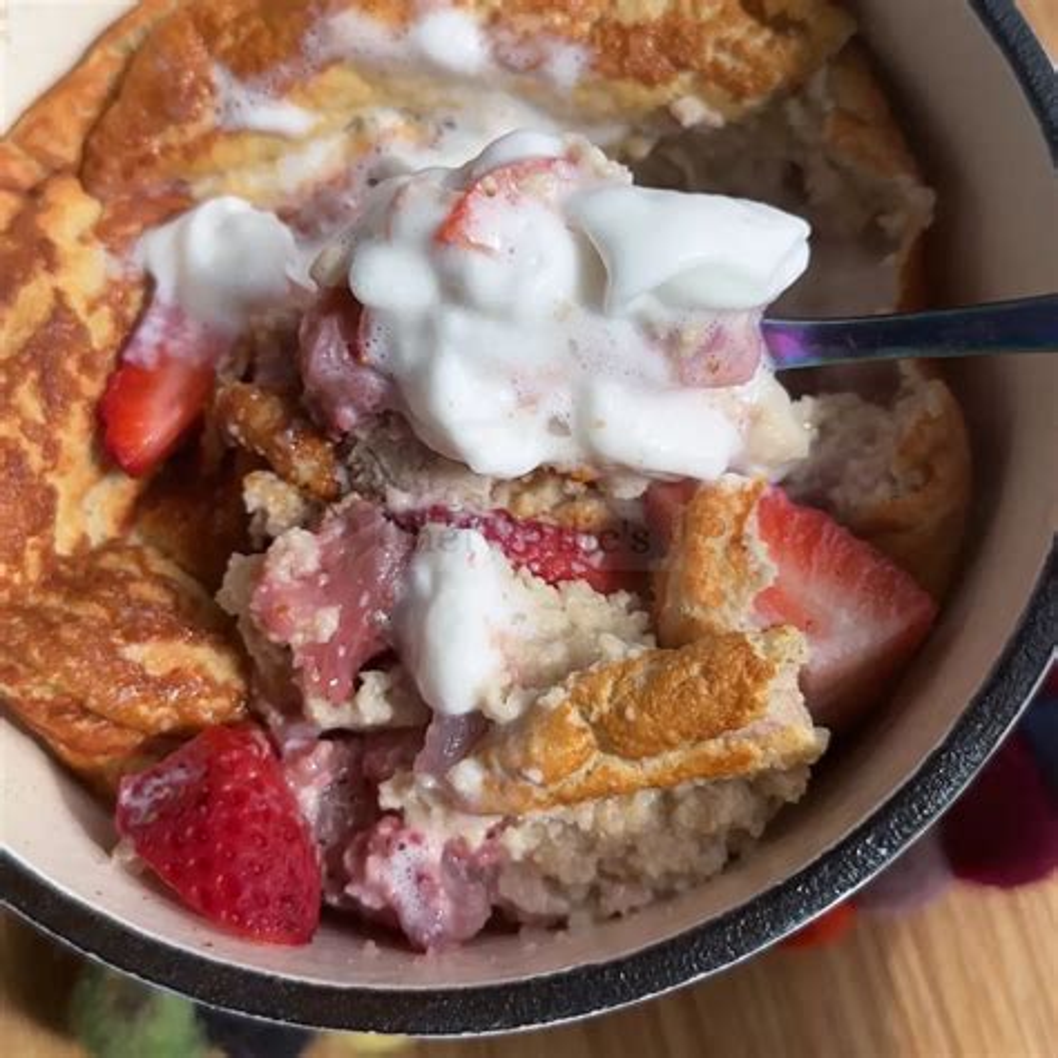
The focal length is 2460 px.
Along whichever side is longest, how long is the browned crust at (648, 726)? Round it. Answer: The true length of the browned crust at (648, 726), not its pixel size, is 2 inches.
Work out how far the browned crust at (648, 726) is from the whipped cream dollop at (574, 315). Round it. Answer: The 3D distance between the browned crust at (648, 726) and the whipped cream dollop at (574, 315) comes to 2 inches.
